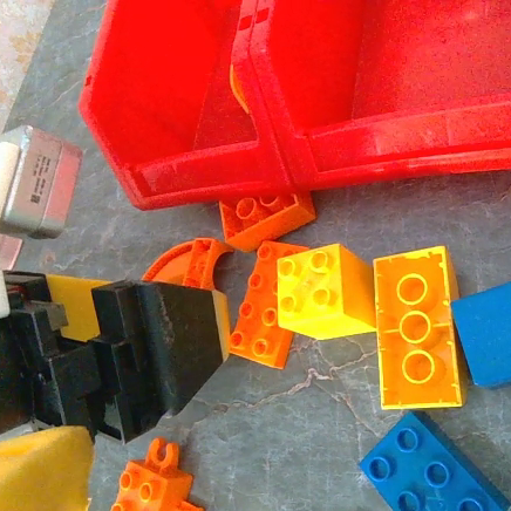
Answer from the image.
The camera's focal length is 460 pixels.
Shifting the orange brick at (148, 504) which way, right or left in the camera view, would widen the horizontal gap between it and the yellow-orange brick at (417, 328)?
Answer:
Left
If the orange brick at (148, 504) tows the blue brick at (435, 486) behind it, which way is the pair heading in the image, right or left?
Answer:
Left
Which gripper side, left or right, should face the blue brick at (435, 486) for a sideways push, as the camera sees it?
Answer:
Right
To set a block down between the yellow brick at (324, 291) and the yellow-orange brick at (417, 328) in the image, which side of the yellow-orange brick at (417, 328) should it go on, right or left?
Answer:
Left
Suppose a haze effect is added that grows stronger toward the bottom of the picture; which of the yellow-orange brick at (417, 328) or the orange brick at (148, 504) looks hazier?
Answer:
The orange brick
